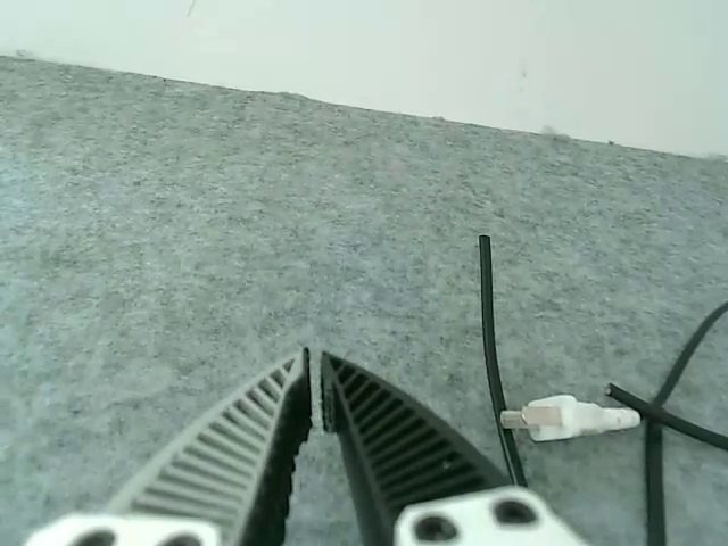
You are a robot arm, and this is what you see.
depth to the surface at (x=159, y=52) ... 37.1 centimetres
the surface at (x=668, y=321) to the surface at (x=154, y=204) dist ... 26.6 centimetres
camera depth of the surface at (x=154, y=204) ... 27.2 centimetres
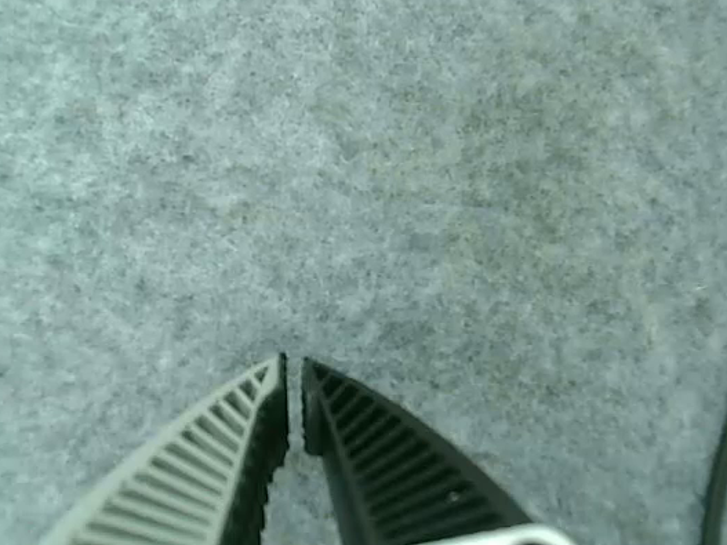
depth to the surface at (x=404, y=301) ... 15.6 centimetres
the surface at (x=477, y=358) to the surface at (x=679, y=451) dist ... 6.1 centimetres
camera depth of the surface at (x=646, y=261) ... 17.2 centimetres
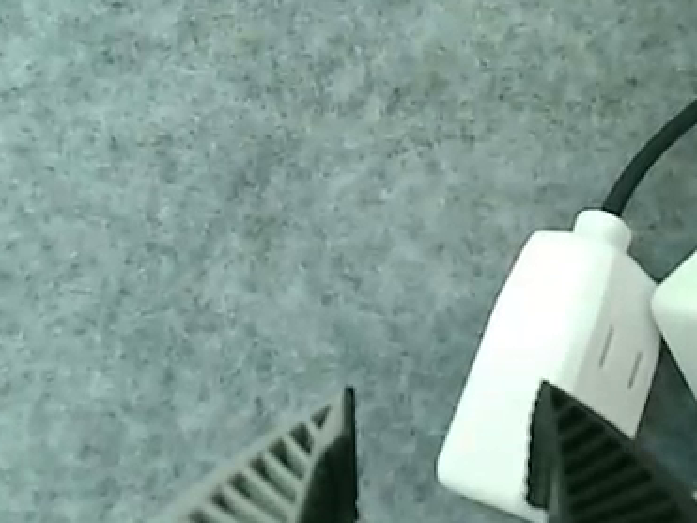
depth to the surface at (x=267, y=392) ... 17.5 centimetres
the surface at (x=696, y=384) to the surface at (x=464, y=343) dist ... 4.6 centimetres
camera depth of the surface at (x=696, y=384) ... 15.2 centimetres
